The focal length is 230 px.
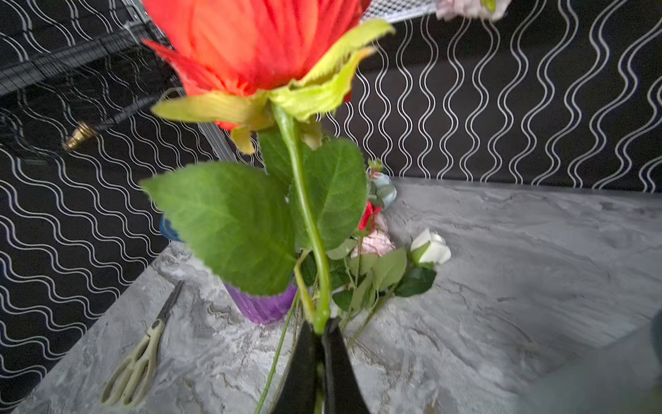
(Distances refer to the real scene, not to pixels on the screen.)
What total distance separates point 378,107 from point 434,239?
0.282 metres

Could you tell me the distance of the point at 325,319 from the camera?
8.4cm

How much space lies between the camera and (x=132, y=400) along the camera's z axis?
34.7 centimetres

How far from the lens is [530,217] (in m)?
0.382

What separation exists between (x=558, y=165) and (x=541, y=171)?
0.023 meters

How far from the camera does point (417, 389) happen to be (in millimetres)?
274

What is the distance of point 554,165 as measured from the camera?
1.355 feet

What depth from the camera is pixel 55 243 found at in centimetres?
46.9

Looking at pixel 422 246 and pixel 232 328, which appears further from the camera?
pixel 232 328

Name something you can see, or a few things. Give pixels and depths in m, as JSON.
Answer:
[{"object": "scissors", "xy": [140, 357], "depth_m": 0.386}]

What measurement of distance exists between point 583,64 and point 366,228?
36.9cm

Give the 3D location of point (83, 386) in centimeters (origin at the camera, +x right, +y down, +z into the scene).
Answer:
(-39.7, 29.5, 39.1)

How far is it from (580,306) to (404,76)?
1.320 feet

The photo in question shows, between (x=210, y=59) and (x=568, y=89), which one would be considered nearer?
(x=210, y=59)

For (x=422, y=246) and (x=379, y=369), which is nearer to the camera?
(x=379, y=369)

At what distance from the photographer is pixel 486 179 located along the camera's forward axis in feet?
1.578

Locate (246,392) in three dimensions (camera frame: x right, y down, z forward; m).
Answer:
(-0.100, 0.249, 0.321)

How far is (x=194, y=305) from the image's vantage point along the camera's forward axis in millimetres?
444
